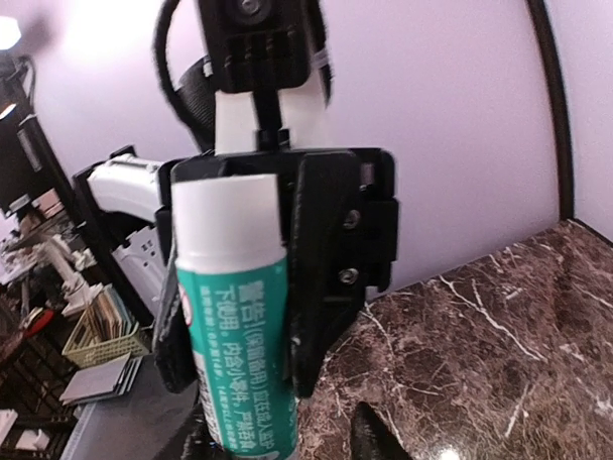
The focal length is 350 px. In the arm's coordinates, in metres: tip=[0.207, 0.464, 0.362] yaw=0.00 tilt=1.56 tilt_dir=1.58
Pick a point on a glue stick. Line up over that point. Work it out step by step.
Glue stick: at (231, 262)
Where the gripper would land: (282, 418)
Offset right in the image ~ 0.011 m (measured in the arm's xy plane; from this camera angle, the point appears left of the landing spot)
Offset up in the image ~ -0.008 m (measured in the arm's xy plane; from this camera angle, the point appears above the landing spot)
Image right, in the arm's axes = (cos(yaw), sin(yaw)) = (cos(0.00), sin(0.00)) = (1.000, 0.000)
Image up, in the arm's axes = (-sin(yaw), cos(yaw)) = (0.000, 1.000)
Move = offset right * image right + offset up * image up = 0.011 * (1.000, 0.000) + (-0.008) * (0.000, 1.000) = (0.011, -0.008) m
Target = tip + move = (0.207, 0.464) + (0.011, -0.008) = (0.218, 0.456) m
Distance to move = sqrt(0.011**2 + (-0.008)**2) = 0.014 m
Already lined up (within 0.02 m)? 0.014 < 0.02, so yes
